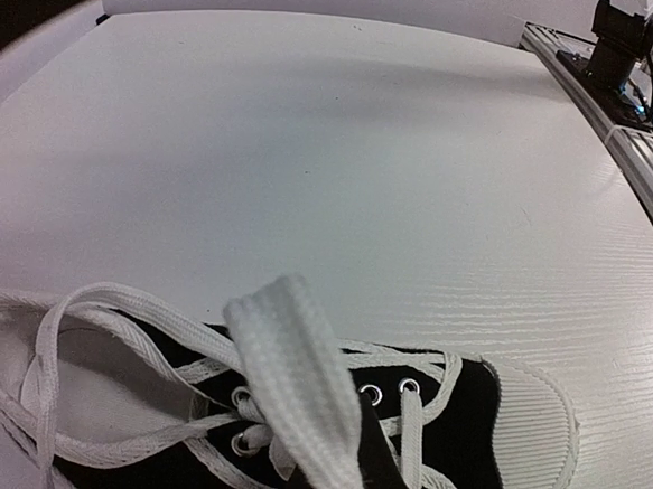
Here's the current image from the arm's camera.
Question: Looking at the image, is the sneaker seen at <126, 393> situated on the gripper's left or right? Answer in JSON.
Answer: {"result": "left"}

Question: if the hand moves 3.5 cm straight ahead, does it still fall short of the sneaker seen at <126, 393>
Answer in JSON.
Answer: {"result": false}

